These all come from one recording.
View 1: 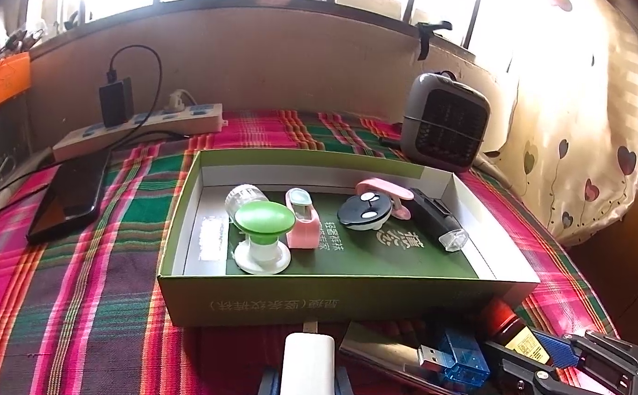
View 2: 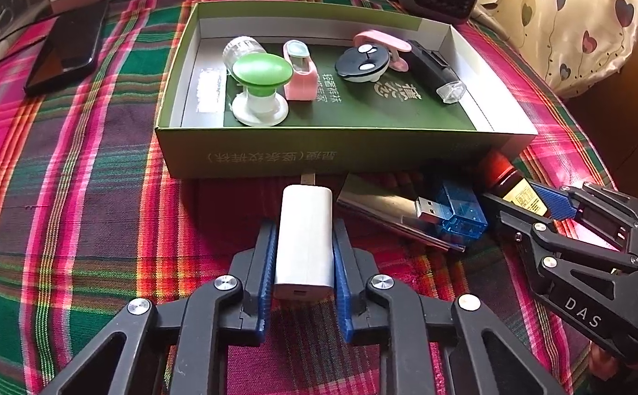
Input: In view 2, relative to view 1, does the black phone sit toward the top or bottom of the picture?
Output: top
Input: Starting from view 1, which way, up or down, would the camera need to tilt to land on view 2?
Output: down
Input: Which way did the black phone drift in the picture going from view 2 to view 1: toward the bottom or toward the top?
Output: toward the bottom
